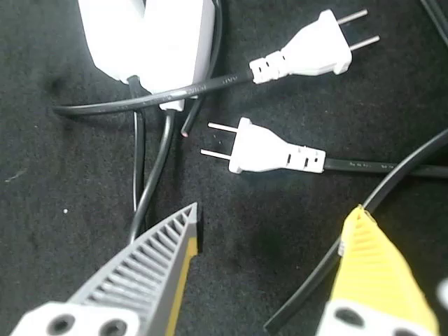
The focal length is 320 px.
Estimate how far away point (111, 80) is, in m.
0.18
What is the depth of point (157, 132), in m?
0.17
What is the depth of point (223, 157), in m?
0.15
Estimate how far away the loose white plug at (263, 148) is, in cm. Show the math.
Actual size ~ 1.9 cm
Opposite edges: (263, 127), (263, 171)
Size in the image = 171 - 127 = 44 px
Depth = focal length * actual size / size in the image = 320 * 1.9 / 44 = 13.8 cm
